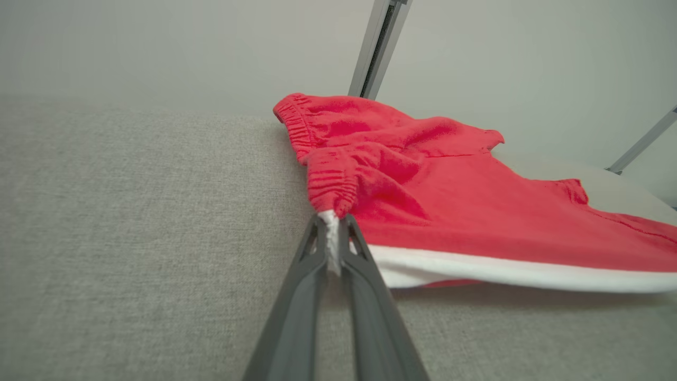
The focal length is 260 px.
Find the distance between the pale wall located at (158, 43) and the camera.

0.436 m

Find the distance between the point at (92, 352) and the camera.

0.087 m

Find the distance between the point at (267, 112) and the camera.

0.562 m

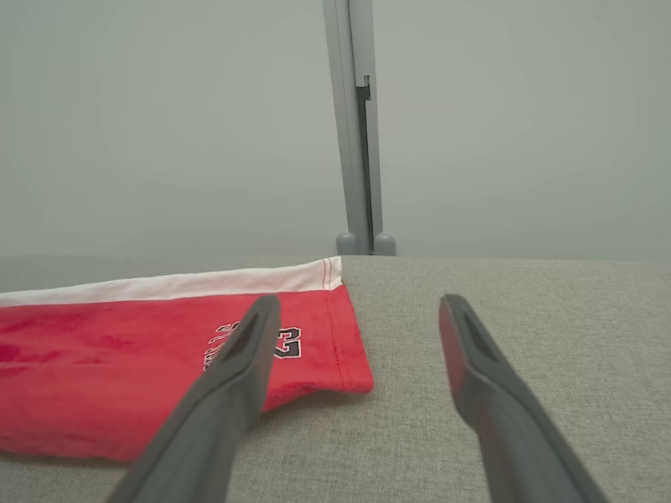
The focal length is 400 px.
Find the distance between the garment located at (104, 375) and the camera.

0.224 m

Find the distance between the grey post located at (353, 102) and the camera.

0.633 m

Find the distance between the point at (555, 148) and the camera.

0.583 m

